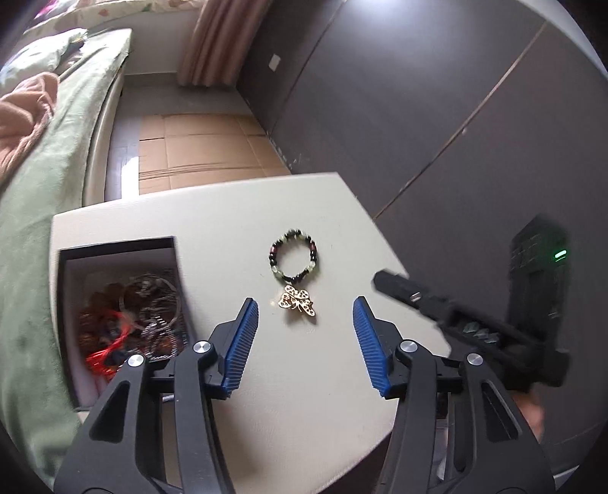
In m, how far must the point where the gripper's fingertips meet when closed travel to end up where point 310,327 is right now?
0.116

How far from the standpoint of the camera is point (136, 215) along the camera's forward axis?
0.678 feet

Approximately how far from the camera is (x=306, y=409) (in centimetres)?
18.1

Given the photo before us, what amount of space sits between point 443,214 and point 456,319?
595 millimetres

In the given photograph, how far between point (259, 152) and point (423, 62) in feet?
2.820

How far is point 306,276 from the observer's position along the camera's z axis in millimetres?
267

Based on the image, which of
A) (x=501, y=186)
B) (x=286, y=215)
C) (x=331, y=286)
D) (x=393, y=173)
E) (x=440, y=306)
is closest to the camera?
(x=440, y=306)

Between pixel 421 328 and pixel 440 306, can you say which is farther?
pixel 421 328

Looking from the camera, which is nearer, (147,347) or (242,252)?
(147,347)

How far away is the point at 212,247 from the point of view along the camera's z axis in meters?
0.233

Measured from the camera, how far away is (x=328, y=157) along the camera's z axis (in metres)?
0.904

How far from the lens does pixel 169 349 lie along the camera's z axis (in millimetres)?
140

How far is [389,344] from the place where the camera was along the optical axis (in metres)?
0.079

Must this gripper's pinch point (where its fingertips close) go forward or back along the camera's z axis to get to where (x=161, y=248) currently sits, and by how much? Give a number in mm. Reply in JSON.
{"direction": "forward", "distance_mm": 26}

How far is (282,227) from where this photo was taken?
0.290 metres

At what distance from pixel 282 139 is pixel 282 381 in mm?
1141

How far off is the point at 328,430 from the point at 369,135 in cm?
81.4

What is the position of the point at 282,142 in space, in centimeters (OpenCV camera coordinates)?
(-11.0, -51.6, 112.0)

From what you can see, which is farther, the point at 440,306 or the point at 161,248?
the point at 161,248

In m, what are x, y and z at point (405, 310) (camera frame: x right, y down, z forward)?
(0.145, 0.096, 0.302)

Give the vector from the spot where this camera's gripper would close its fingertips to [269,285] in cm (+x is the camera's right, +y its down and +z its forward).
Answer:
(-3.6, 1.0, 11.0)

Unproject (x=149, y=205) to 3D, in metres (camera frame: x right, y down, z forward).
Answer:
(-0.176, -0.042, 0.220)

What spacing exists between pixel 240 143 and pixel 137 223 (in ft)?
3.317

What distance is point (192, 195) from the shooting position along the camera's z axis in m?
0.255

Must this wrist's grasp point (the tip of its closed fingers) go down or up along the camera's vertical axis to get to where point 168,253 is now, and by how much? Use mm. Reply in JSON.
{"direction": "up", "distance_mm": 27}

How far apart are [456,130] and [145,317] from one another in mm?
753

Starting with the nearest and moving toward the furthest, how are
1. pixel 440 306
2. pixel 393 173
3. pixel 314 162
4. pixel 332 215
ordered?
1. pixel 440 306
2. pixel 332 215
3. pixel 393 173
4. pixel 314 162
